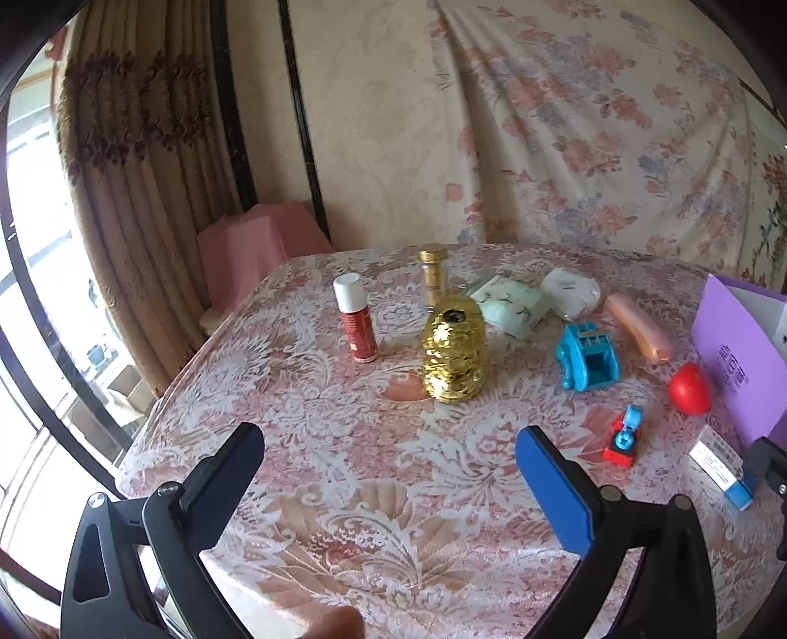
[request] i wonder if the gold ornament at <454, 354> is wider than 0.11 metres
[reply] nope
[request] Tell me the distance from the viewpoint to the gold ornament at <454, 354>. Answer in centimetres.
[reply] 29.5 centimetres
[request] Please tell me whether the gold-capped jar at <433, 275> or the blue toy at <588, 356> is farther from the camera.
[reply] the gold-capped jar
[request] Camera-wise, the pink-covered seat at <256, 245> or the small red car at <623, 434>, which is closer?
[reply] the small red car
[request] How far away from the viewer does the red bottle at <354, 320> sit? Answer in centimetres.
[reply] 35.6 centimetres
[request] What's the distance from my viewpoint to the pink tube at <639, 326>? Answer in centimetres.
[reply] 29.3 centimetres
